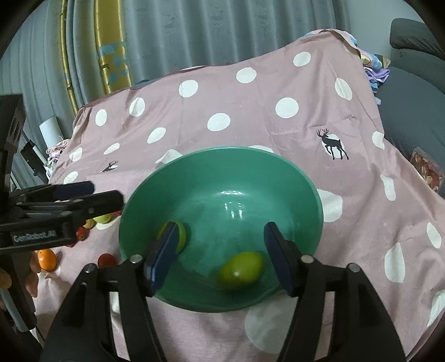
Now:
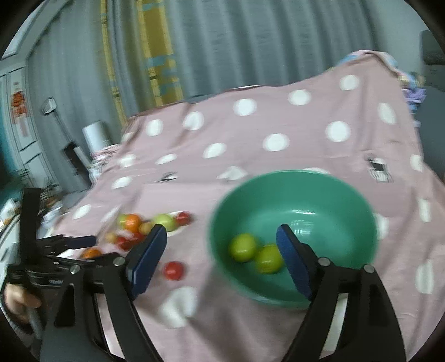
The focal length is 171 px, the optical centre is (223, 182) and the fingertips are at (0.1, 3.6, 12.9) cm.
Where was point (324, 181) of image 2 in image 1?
[262, 157]
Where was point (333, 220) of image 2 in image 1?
[271, 201]
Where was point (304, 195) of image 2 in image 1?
[237, 175]
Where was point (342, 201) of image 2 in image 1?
[282, 180]
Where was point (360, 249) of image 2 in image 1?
[302, 232]
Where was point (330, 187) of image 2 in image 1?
[268, 164]
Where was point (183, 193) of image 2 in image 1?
[119, 182]
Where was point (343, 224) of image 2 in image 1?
[283, 205]
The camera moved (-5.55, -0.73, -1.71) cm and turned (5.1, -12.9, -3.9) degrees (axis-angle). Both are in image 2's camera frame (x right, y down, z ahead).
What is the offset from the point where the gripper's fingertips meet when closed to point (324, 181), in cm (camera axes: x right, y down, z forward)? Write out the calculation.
Same point in image 1: (262, 157)
Lens distortion: too large to triangulate
Depth ~ 22.4 cm
Right of the camera ~ 15.2 cm
Down from the camera ~ -0.1 cm
From the fingertips = (right, down, depth) - fingertips = (15.2, -0.1, 22.4) - (0.1, 3.6, 12.9) = (15.1, -3.7, 9.5) cm
Would the fingertips close on that exact spot? no
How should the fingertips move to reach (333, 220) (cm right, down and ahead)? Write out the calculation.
Same point in image 1: (271, 201)
Lens distortion: too large to triangulate
Depth ~ 21.8 cm
Right of the camera ~ 16.7 cm
Down from the camera ~ 5.9 cm
From the fingertips = (right, down, depth) - fingertips = (16.7, 5.9, 21.8) - (0.1, 3.6, 12.9) = (16.6, 2.3, 8.9) cm
Would the fingertips close on that exact spot? no
